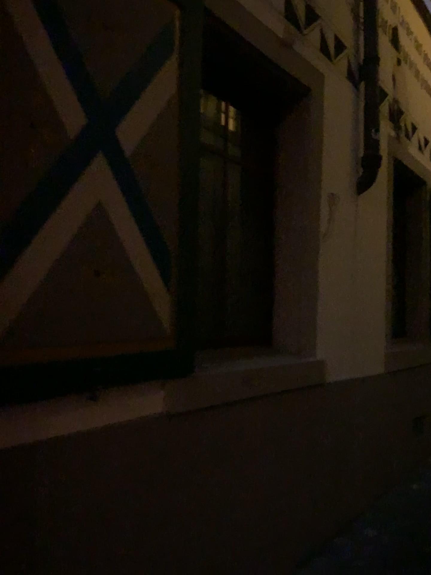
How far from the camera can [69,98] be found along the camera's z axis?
141 cm

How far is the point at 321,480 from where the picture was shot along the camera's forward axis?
272 cm

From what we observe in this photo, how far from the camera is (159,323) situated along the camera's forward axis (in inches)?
68.0

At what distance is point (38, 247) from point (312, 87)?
2.03 meters

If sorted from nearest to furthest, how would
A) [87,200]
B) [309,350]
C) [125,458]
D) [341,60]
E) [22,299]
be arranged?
[22,299], [87,200], [125,458], [309,350], [341,60]

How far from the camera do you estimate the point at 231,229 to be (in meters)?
2.56

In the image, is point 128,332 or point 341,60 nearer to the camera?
point 128,332

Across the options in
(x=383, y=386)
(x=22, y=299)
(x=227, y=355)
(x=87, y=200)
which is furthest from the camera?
(x=383, y=386)

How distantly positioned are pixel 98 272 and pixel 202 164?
41.2 inches

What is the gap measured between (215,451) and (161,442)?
0.34 metres

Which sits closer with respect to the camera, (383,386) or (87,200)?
(87,200)

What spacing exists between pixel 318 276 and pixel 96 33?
1.80 m

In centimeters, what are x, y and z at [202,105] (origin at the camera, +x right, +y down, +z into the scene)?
(-7, -99, 269)

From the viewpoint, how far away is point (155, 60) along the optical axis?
170 centimetres

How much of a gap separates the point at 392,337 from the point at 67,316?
3676mm

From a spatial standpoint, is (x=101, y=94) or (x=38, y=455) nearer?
(x=38, y=455)

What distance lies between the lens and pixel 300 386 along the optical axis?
2.56 metres

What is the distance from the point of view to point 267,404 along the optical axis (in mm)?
2301

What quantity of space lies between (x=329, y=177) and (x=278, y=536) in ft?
6.65

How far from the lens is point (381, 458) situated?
350 cm

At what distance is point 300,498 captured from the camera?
99.7 inches

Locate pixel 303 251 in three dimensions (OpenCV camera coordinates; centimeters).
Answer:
(50, -17, 271)

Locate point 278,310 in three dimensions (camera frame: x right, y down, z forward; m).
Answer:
(0.36, 0.16, 2.71)
